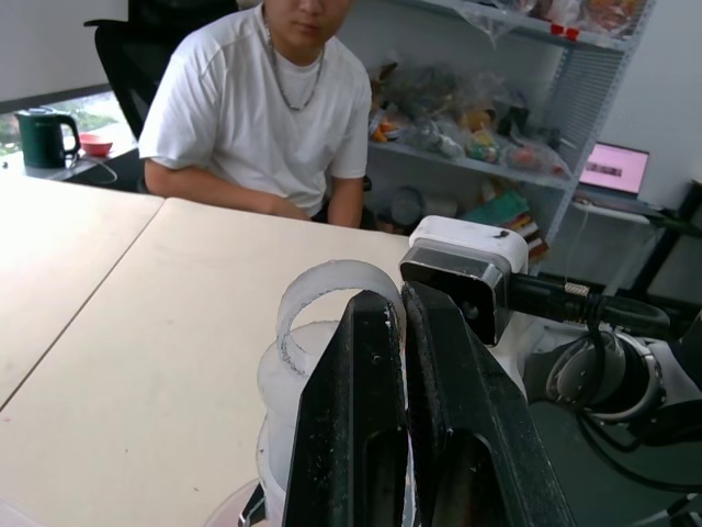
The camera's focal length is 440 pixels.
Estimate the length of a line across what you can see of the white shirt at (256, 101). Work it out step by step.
Actual size: about 47.7 cm
Opposite edges: (166, 70), (367, 139)
Size in pixels = sqrt((367 - 166)^2 + (139 - 70)^2) = 213 px
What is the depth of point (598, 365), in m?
0.267
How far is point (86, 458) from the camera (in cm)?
28.5
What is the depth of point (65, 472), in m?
0.274
